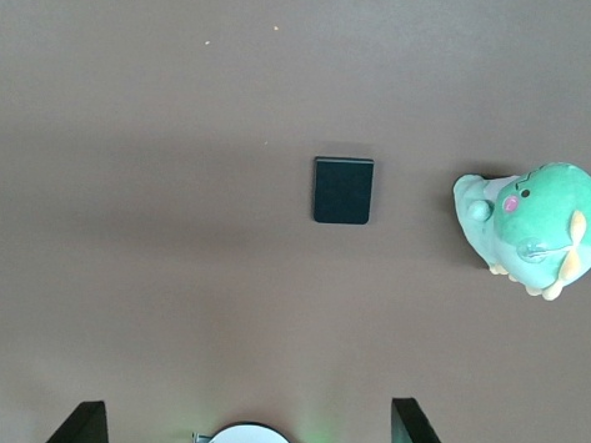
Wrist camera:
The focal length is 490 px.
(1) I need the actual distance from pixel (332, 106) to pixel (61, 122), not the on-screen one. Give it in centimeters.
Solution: 34.4 cm
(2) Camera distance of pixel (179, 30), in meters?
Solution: 0.573 m
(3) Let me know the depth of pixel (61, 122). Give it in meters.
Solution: 0.609 m
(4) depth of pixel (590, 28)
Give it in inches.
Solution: 22.0 in
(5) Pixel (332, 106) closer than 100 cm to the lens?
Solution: yes
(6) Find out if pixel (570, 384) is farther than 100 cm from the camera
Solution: no
